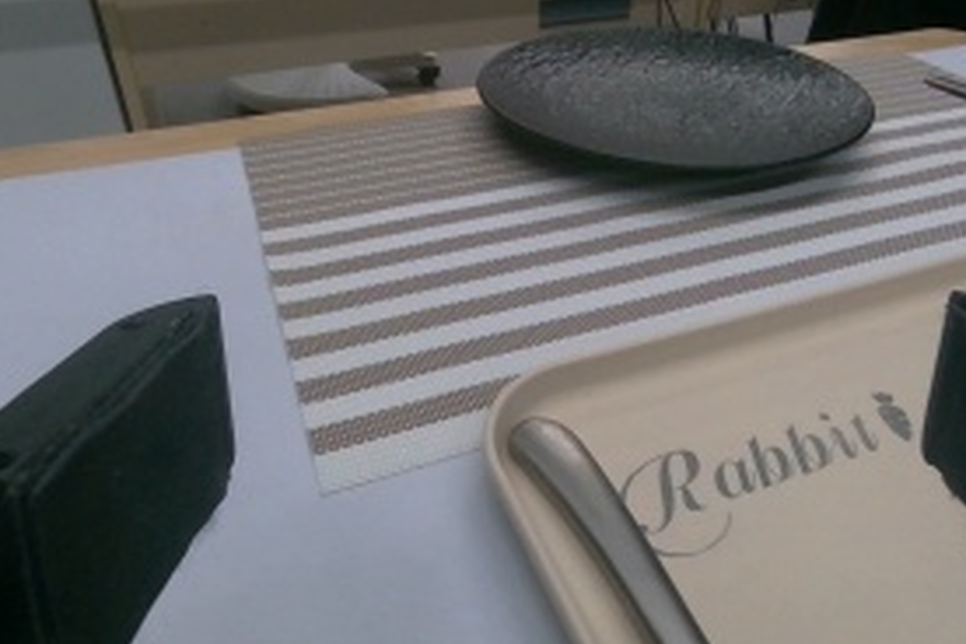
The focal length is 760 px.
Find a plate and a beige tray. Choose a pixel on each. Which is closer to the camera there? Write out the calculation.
Plate: at (670, 96), depth ≈ 43.1 cm
Beige tray: at (855, 600), depth ≈ 17.8 cm
Comparison: 17.8 < 43.1
Answer: beige tray
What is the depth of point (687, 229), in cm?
32.4
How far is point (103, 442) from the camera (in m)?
0.066
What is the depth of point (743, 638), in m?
0.170
